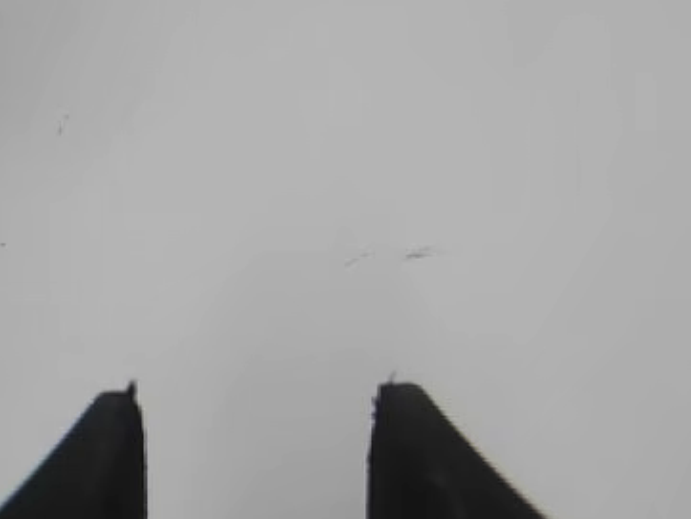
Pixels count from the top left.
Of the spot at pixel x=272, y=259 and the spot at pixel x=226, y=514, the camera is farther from the spot at pixel x=272, y=259.
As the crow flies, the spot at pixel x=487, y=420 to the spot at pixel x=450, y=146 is 13.0 cm.
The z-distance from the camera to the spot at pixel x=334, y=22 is 45.8 cm.
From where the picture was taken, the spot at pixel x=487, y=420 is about 35.1 cm away.
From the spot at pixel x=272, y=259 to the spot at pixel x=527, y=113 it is 14.1 cm.
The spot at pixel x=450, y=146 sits 42.2 cm from the camera.
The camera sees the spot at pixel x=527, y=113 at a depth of 43.6 cm.
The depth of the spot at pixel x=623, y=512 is 33.6 cm.
